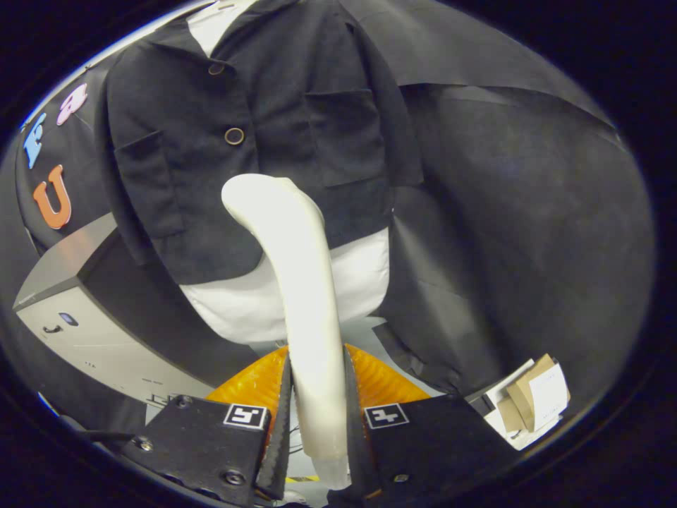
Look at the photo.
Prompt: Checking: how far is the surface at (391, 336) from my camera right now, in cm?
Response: About 114.9 cm

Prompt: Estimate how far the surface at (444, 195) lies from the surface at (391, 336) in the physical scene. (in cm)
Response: About 92.2 cm

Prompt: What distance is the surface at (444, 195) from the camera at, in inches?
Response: About 21.3 in

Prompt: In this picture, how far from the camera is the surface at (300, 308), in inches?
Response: About 4.6 in

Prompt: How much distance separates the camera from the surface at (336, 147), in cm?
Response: About 24.6 cm

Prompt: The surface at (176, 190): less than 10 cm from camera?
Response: No

